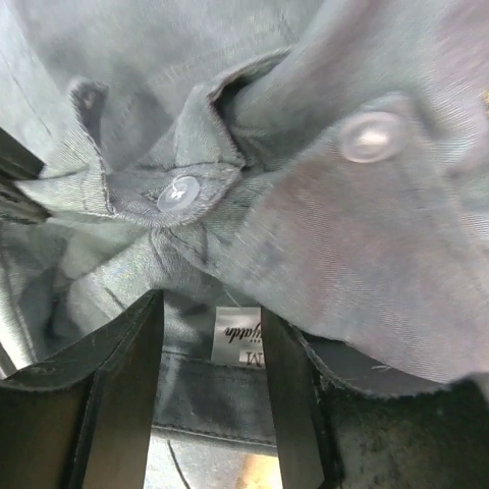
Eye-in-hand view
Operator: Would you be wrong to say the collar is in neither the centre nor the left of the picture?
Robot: no
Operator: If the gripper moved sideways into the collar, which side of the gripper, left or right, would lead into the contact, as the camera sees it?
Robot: right
